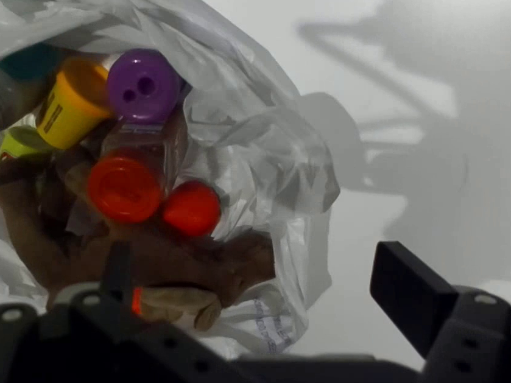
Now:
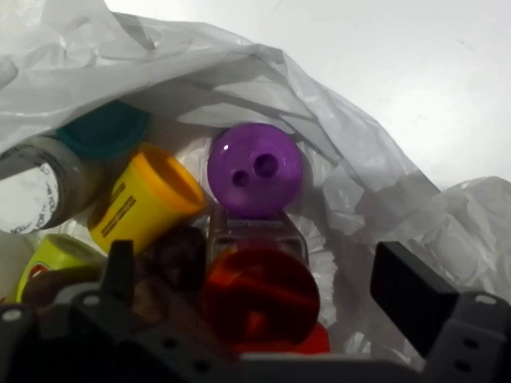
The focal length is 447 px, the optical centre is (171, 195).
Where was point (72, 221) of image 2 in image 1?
[31, 115]
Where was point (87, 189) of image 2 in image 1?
[25, 99]
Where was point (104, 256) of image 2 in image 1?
[57, 141]
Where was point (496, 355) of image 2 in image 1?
on the gripper
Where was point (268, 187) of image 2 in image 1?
[149, 101]
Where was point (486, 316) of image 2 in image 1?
on the gripper
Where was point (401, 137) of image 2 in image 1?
[281, 47]
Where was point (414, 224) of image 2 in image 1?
[249, 132]
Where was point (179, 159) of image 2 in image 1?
[105, 66]
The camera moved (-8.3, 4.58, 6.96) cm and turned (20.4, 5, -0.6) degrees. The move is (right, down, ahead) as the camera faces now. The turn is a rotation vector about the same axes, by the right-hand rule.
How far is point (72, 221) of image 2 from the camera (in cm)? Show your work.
In image 1: (31, 115)
Lens distortion: small
Corrected for the turn = (31, 115) rotated by (-20.4, -5, 0.6) degrees = (-13, 274)
Disparity in x = -13 - 72 = -85 px
Pixels from centre = -13 - 171 = -184 px
Depth = (focal length · move right - pixels from centre · move ahead) / disparity = (447 · (-8.3) - (-184) · 6.96) / (-85) = (-3710.1 - (-1280.64)) / (-85) = -2429.46 / (-85) = 28.6 cm
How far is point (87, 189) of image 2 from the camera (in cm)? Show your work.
In image 1: (25, 99)
Lens distortion: small
Corrected for the turn = (25, 99) rotated by (-20.4, -5, 0.6) degrees = (-17, 258)
Disparity in x = -17 - 87 = -104 px
Pixels from centre = -17 - 171 = -188 px
Depth = (focal length · move right - pixels from centre · move ahead) / disparity = (447 · (-8.3) - (-188) · 6.96) / (-104) = (-3710.1 - (-1308.48)) / (-104) = -2401.62 / (-104) = 23.1 cm
